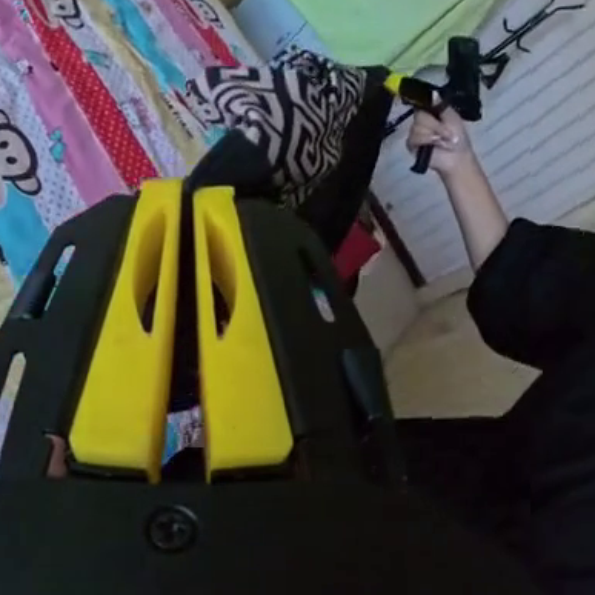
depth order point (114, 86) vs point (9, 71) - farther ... point (114, 86)
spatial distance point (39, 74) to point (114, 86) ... 192 mm
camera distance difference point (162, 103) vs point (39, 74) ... 250 mm
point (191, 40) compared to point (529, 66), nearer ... point (191, 40)
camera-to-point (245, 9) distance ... 1914 mm
